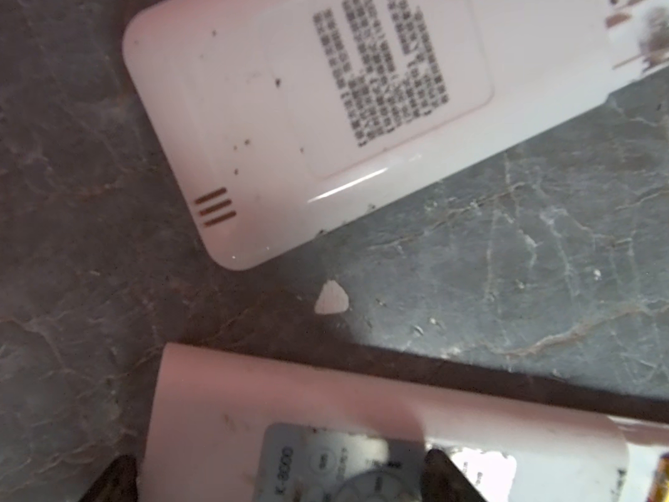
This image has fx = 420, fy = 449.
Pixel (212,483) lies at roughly 9.3 cm from the camera.
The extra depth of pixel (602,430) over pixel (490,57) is 2.5 cm.
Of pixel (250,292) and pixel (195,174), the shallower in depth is pixel (195,174).
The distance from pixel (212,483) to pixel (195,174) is 6.3 cm.
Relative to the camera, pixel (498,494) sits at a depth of 10.9 cm.
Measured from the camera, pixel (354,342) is 11.3 cm away.
